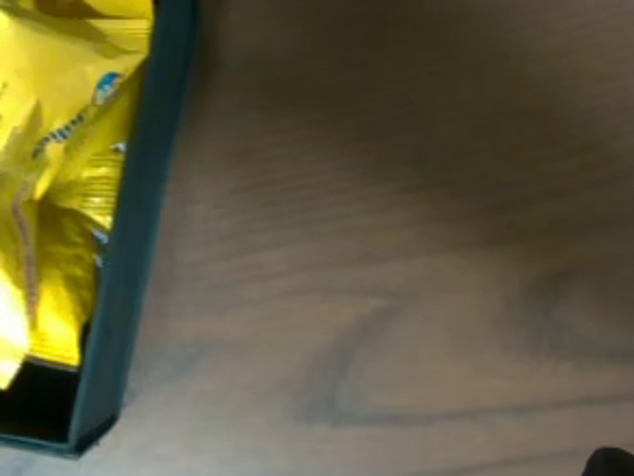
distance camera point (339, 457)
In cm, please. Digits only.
29.0
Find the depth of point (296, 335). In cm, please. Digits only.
29.4
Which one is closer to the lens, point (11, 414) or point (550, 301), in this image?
point (11, 414)
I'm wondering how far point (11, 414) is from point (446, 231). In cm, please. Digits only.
19.5
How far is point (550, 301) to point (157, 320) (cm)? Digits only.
16.5
